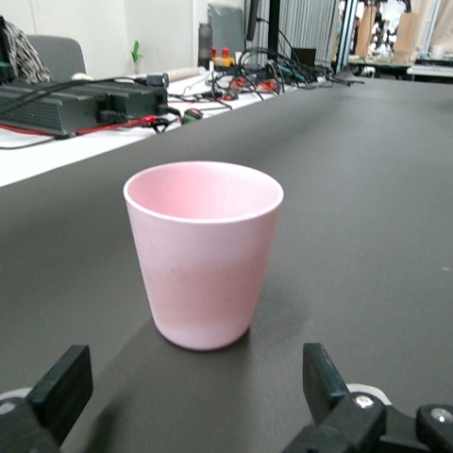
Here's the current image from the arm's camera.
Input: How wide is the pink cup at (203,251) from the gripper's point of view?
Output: 6.5 centimetres
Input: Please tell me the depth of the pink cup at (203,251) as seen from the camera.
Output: 15.0 centimetres
